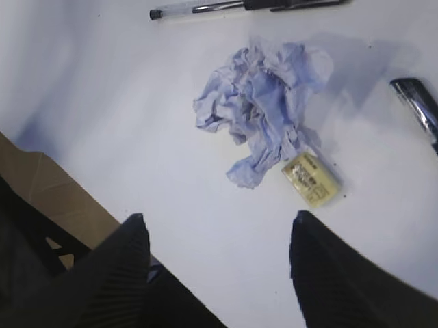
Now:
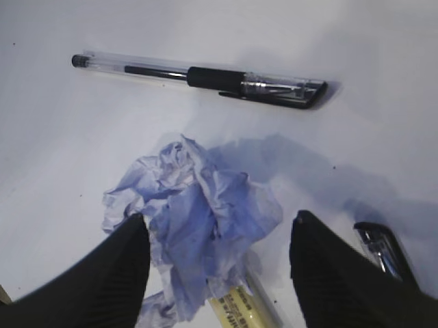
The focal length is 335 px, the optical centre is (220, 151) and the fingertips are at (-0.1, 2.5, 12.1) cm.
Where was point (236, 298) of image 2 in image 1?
[304, 163]
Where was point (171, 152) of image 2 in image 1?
[241, 56]
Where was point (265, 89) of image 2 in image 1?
out of view
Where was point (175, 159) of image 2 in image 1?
[245, 59]
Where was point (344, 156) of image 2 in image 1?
[377, 33]
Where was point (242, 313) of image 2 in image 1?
[310, 173]
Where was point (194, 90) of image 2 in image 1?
[250, 13]
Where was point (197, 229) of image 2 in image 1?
[272, 90]
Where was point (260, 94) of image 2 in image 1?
[303, 1]
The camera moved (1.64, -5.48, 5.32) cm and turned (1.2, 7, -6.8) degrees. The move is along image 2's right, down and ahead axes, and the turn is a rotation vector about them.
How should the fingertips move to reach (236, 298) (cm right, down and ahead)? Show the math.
Match in image 1: (304, 163)
Lens distortion: small
Without the rotation = (304, 163) rotated by (-1.2, -7, 6.8) degrees = (259, 177)
Parallax in y = 177 - 298 = -121 px
Pixels from centre = 177 - 151 = 26 px
Depth = (focal length · move down - pixels from centre · move ahead) / parallax = (335 · (-5.48) - 26 · 5.32) / (-121) = (-1835.8 - 138.32) / (-121) = -1974.12 / (-121) = 16.3 cm
Right of the camera = (x - centre x) · depth / focal length = (236 - 220) · 16.3 / 335 = 0.8 cm
Down from the camera = (y - centre y) · depth / focal length = (298 - 151) · 16.3 / 335 = 7.2 cm
Offset = (right, down, depth) - fingertips = (0.8, 7.2, 16.3) - (-0.1, 2.5, 12.1) = (0.9, 4.7, 4.2) cm
Between the fingers? no
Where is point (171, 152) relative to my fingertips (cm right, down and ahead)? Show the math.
Match in image 1: (241, 56)
Lens distortion: small
Without the rotation = (241, 56) rotated by (-1.2, -7, 6.8) degrees = (211, 64)
Parallax in y = 64 - 152 = -88 px
Pixels from centre = 64 - 151 = -87 px
Depth = (focal length · move down - pixels from centre · move ahead) / parallax = (335 · (-5.48) - (-87) · 5.32) / (-88) = (-1835.8 - (-462.84)) / (-88) = -1372.96 / (-88) = 15.6 cm
Right of the camera = (x - centre x) · depth / focal length = (171 - 220) · 15.6 / 335 = -2.3 cm
Down from the camera = (y - centre y) · depth / focal length = (152 - 151) · 15.6 / 335 = 0.0 cm
Offset = (right, down, depth) - fingertips = (-2.3, 0.0, 15.6) - (-0.1, 2.5, 12.1) = (-2.2, -2.5, 3.5) cm
Between the fingers? no
